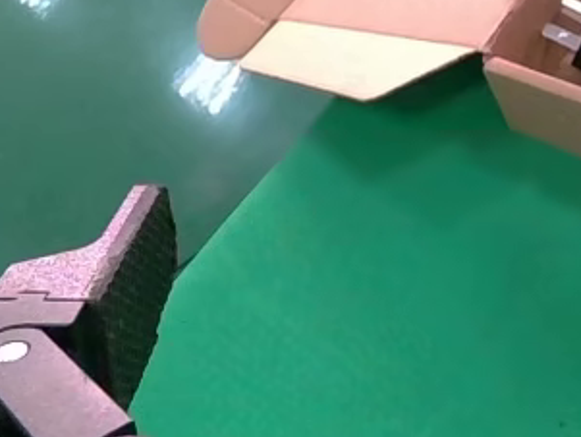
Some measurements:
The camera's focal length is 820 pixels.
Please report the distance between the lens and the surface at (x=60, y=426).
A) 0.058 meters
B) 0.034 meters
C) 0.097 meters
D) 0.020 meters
C) 0.097 meters
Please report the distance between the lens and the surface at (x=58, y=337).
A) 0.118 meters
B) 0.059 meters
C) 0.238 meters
A) 0.118 meters
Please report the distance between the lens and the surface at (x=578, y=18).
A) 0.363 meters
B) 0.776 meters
A) 0.363 meters
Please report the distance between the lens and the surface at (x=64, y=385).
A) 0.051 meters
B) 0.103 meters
B) 0.103 meters
